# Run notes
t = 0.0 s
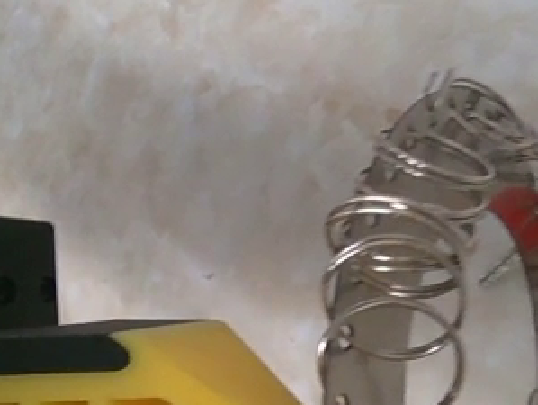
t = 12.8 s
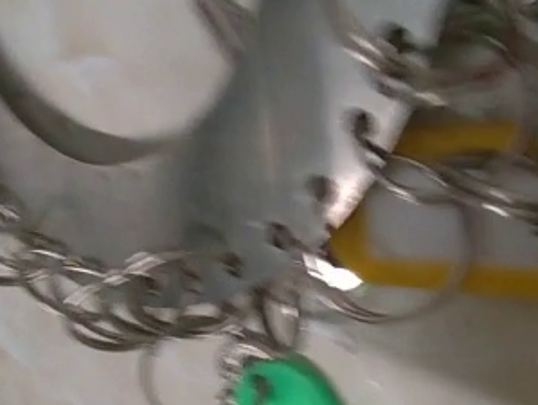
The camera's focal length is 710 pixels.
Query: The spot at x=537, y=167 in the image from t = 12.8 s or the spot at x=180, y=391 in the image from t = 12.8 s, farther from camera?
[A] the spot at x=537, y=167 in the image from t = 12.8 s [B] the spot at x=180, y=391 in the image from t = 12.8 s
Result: B
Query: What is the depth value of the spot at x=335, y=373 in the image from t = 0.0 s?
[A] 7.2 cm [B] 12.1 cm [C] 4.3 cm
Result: B
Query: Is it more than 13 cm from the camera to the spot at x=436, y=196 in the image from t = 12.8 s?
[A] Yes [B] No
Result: B
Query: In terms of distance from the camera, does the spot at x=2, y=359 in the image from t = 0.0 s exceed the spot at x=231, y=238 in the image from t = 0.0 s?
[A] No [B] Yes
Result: A
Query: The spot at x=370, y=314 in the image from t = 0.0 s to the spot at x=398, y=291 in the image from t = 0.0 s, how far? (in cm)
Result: 0.8 cm
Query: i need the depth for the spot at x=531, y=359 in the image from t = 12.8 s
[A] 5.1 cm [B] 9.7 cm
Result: B
